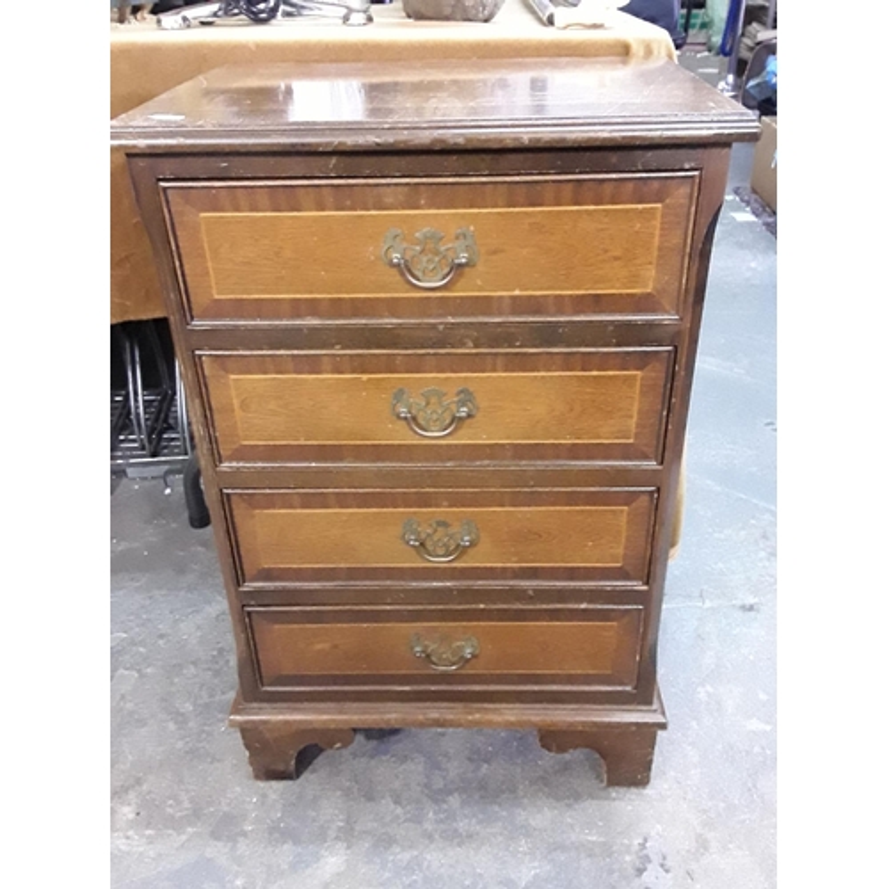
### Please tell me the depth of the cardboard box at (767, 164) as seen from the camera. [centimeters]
roughly 312.0 centimeters

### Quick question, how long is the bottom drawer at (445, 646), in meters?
roughly 0.405 meters

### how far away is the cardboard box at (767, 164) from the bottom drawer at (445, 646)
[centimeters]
roughly 213.1 centimeters

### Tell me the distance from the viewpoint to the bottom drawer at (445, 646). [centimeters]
roughly 135.2 centimeters

